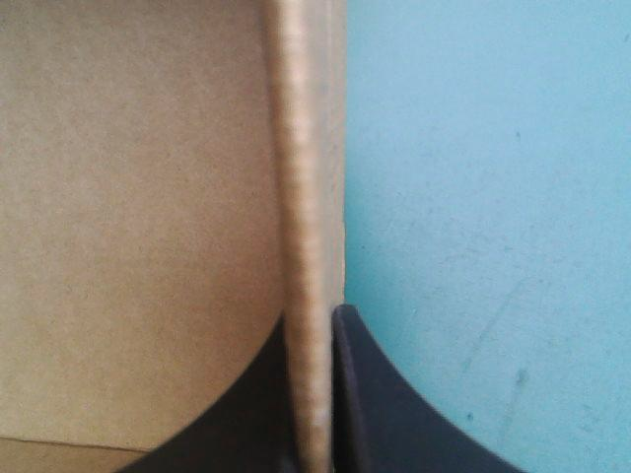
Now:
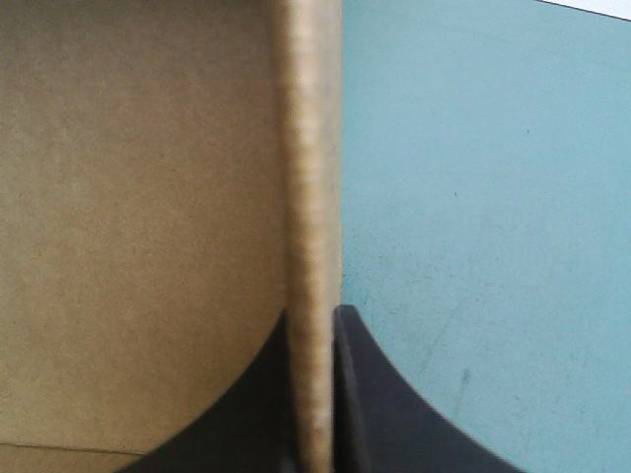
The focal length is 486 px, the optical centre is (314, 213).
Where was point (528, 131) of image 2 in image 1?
[624, 44]
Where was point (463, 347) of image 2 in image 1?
[520, 342]
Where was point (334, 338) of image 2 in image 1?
on the gripper
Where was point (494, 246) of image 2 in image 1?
[567, 209]
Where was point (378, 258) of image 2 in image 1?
[408, 225]
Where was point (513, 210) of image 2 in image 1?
[596, 158]
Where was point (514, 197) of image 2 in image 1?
[599, 139]
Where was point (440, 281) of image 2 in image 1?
[491, 255]
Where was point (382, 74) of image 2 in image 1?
out of view
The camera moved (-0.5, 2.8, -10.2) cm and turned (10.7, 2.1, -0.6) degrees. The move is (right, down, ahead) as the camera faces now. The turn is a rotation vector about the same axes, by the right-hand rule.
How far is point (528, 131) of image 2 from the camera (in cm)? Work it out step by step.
In image 1: (624, 44)
Lens distortion: small
With the camera's turn undone = (624, 44) rotated by (-10.7, -2.1, 0.6) degrees = (588, 146)
Disparity in x = 588 - 528 = 60 px
Pixels from centre = 588 - 314 = 274 px
Depth = (focal length × move right - pixels from centre × move ahead) / disparity = (486 × (-0.5) - 274 × (-10.2)) / 60 = (-243 - (-2794.8)) / 60 = 2551.8 / 60 = 42.5 cm
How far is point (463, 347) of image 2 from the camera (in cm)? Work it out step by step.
In image 1: (520, 342)
Lens distortion: small
With the camera's turn undone = (520, 342) rotated by (-10.7, -2.1, 0.6) degrees = (511, 445)
Disparity in y = 445 - 347 = 98 px
Pixels from centre = 445 - 213 = 232 px
Depth = (focal length × move down - pixels from centre × move ahead) / disparity = (486 × 2.8 - 232 × (-10.2)) / 98 = (1360.8 - (-2366.4)) / 98 = 3727.2 / 98 = 38.0 cm
